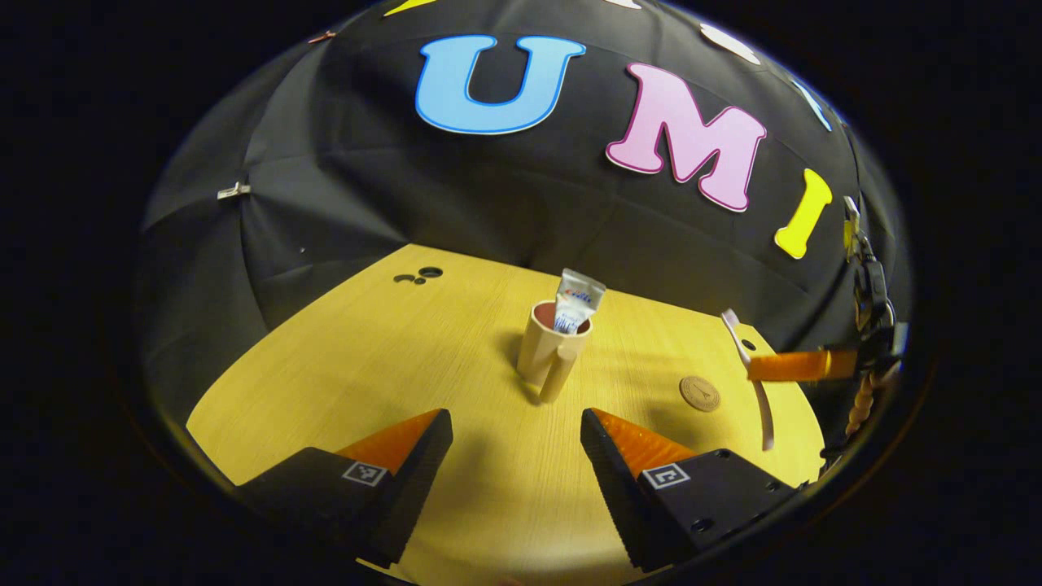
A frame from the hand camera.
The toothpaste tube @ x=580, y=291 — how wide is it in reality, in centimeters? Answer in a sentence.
The real width of the toothpaste tube @ x=580, y=291 is roughly 4.4cm.
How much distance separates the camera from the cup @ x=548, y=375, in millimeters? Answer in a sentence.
Looking through the camera, the cup @ x=548, y=375 is about 250mm away.
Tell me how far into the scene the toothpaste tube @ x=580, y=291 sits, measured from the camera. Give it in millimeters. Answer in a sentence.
In this image, the depth of the toothpaste tube @ x=580, y=291 is roughly 261mm.
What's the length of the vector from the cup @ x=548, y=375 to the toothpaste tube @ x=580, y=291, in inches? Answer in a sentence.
The real-world distance between the cup @ x=548, y=375 and the toothpaste tube @ x=580, y=291 is approximately 4.0in.
